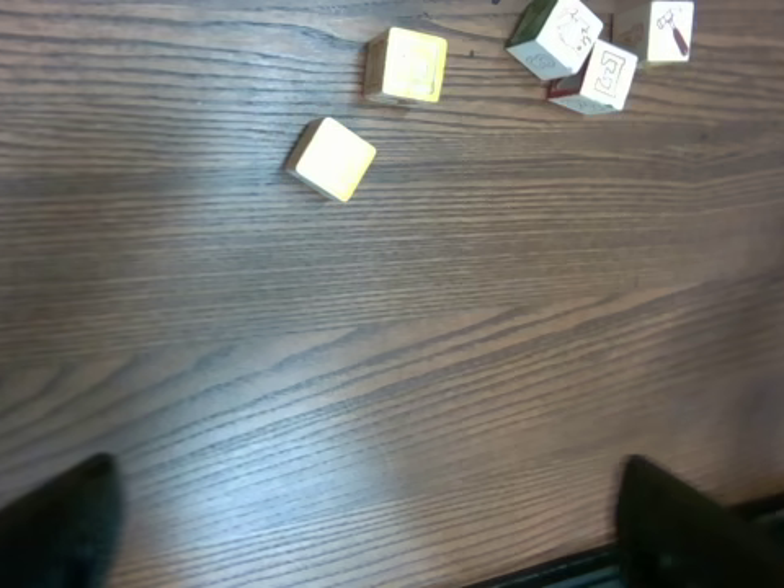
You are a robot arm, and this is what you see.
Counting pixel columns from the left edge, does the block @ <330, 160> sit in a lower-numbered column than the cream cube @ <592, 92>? Yes.
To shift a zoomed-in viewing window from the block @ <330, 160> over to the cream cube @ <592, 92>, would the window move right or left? Right.
